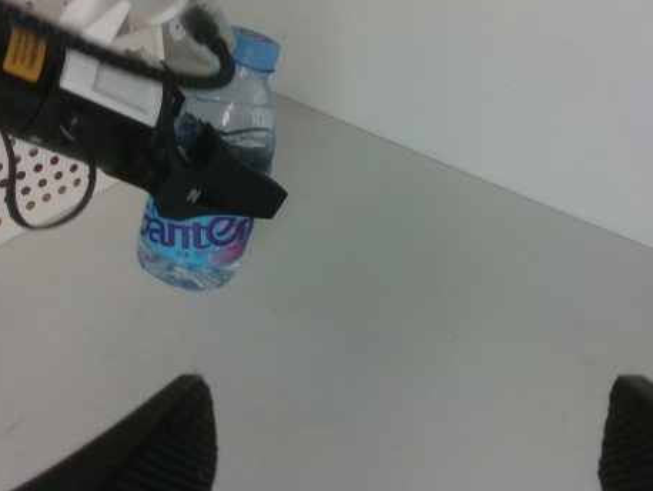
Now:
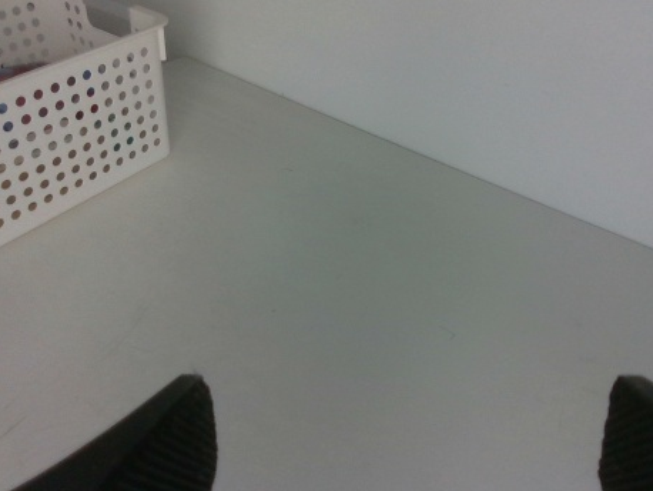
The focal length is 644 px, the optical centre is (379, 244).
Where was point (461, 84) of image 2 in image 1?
[461, 85]
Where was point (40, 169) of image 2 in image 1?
[38, 168]
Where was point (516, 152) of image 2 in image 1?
[516, 152]
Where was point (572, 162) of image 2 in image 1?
[572, 162]
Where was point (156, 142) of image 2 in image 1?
hidden
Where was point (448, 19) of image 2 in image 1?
[448, 19]
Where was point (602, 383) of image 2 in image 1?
[603, 384]
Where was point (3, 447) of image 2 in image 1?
[1, 448]
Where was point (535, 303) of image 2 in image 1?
[535, 303]
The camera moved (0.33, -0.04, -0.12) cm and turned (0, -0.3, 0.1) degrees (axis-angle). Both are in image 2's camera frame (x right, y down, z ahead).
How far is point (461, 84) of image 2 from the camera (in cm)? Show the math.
In image 1: (461, 85)
Lens distortion: small
Corrected for the turn = (461, 85) rotated by (0, 0.3, -0.1) degrees = (464, 85)
Shift in x = 464 - 461 = 3 px, too small to triangulate
Depth by eye ~ 63.1 cm
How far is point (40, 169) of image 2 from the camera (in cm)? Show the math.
In image 1: (38, 168)
Lens distortion: small
Corrected for the turn = (38, 168) rotated by (0, 0.3, -0.1) degrees = (42, 169)
Shift in x = 42 - 40 = 2 px, too small to triangulate
Depth by eye ~ 55.1 cm
